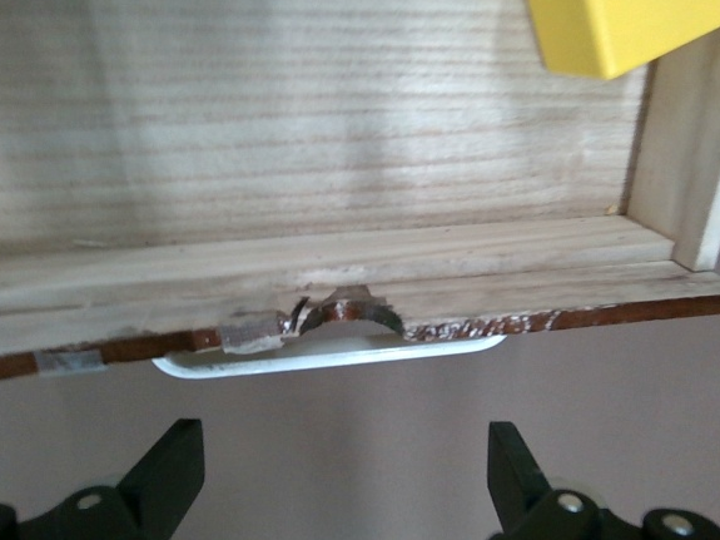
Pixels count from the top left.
### How far away from the viewer does the handle at <334, 357> sit?
0.221 metres

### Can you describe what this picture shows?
Two black gripper fingers are near a light wooden drawer with a white handle, a worn and notched front edge, and a yellow block inside.

### what's the real distance point <524, 402> to the handle at <334, 357>
0.248 metres

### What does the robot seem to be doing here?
Probably opening or closing a drawer

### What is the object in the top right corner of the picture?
A yellow block

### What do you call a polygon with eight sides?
A polygon with eight sides is called an octagon.

